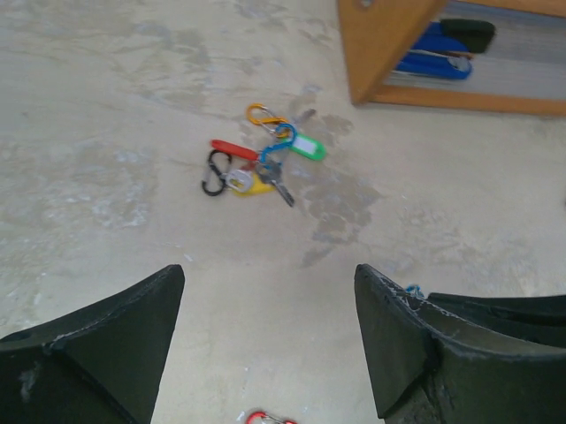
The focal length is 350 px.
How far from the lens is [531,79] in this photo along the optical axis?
47.3cm

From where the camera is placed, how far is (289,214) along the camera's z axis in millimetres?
341

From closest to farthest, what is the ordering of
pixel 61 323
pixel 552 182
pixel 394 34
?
pixel 61 323, pixel 394 34, pixel 552 182

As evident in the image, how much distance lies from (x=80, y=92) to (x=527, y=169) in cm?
51.5

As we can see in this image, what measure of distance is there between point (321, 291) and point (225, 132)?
0.18 m

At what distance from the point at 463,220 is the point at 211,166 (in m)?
0.28

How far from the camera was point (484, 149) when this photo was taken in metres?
0.42

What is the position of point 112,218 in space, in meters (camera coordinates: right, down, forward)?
(-0.154, 0.003, 0.302)

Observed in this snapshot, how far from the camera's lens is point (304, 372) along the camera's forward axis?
305mm

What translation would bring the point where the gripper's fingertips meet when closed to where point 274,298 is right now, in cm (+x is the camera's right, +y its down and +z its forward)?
(-0.4, 5.1, 16.8)

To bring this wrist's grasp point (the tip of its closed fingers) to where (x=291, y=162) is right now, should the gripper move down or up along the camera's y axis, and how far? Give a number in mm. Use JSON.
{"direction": "up", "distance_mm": 80}

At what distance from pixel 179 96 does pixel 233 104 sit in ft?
0.18

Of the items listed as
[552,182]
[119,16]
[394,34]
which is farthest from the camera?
[552,182]

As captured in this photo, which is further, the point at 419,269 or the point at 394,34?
the point at 419,269

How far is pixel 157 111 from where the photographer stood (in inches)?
13.32

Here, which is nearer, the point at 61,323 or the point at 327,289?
the point at 61,323

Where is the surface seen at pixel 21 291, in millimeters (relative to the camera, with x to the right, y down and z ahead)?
(-212, 61, 271)

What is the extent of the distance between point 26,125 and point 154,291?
11.48 inches

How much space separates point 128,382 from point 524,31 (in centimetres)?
64.1

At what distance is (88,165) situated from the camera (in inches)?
12.19

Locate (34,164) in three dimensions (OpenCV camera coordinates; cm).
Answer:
(-22.2, -4.4, 29.9)

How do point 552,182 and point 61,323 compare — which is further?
point 552,182

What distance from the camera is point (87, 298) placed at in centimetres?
28.1

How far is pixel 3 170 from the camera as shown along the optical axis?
0.29 meters

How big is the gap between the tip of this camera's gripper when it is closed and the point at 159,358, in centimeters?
5.3

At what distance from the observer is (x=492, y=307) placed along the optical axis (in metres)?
0.19

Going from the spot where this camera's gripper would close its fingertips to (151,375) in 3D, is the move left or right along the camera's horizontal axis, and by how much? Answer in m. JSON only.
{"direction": "left", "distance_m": 0.036}
